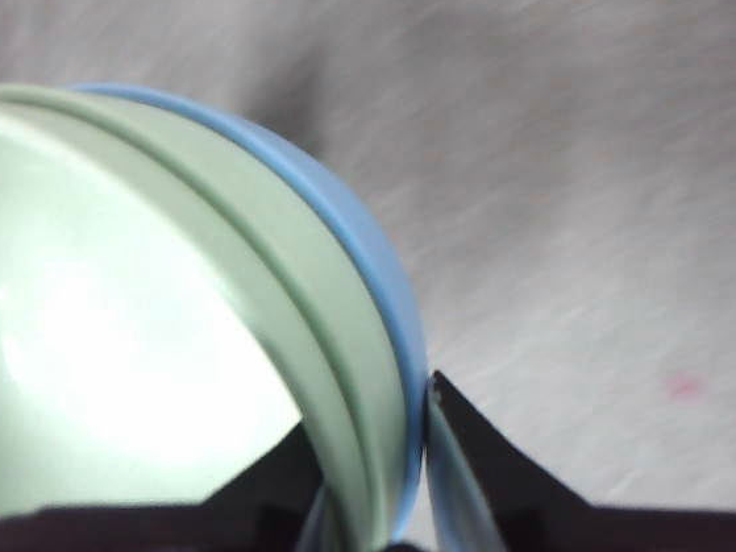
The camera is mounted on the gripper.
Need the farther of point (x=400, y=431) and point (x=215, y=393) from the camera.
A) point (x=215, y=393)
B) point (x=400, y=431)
A
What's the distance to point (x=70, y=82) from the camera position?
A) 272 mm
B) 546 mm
A
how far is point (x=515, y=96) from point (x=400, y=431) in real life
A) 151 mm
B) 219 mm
A
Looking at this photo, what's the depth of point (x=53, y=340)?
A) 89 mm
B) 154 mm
B
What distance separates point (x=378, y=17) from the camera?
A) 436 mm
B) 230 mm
B
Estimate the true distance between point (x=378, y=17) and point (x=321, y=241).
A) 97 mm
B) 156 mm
B
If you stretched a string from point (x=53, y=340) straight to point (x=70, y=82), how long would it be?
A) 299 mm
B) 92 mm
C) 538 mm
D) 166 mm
D
